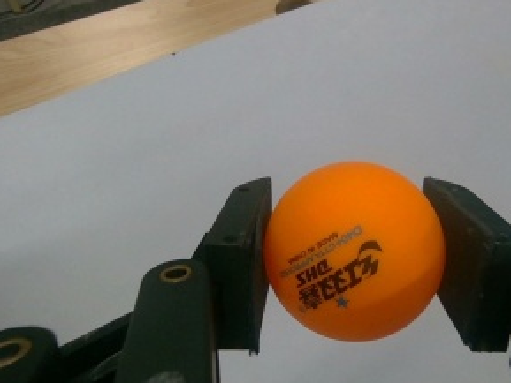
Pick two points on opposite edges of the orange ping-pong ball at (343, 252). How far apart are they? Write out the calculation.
Physical span ~ 4.1 cm
Opposite edges: (266, 252), (444, 252)
Span in pixels = 444 - 266 = 178 px
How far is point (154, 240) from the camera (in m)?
0.237
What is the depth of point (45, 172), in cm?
24.9
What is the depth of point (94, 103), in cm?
28.1
